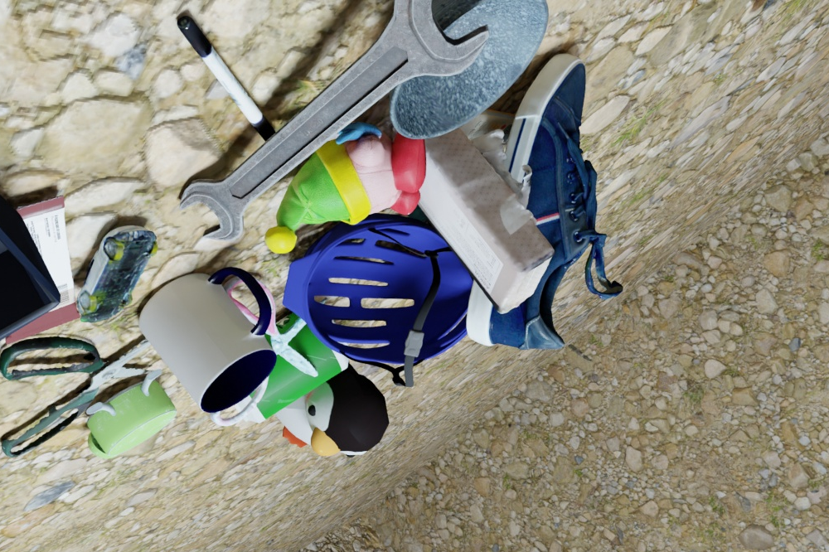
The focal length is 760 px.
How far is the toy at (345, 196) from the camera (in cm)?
60.8
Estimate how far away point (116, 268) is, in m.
0.549
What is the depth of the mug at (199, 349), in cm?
66.4
